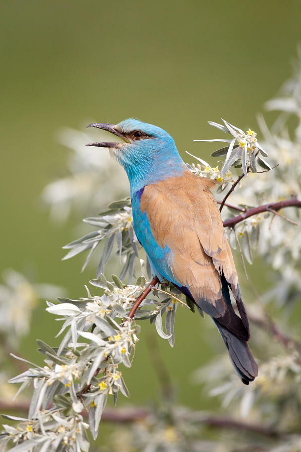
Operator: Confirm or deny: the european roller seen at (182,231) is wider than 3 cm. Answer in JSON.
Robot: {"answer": true}
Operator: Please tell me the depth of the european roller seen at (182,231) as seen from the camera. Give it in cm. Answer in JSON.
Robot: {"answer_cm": 74.8}
